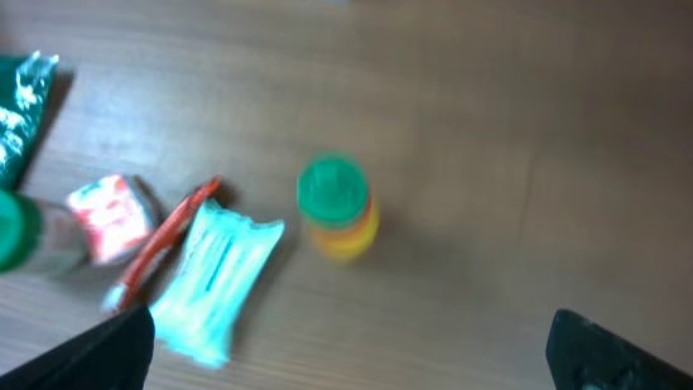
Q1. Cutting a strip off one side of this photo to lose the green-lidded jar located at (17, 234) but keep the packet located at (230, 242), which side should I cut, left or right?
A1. Left.

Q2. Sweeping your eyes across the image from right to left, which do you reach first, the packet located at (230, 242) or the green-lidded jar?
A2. The packet.

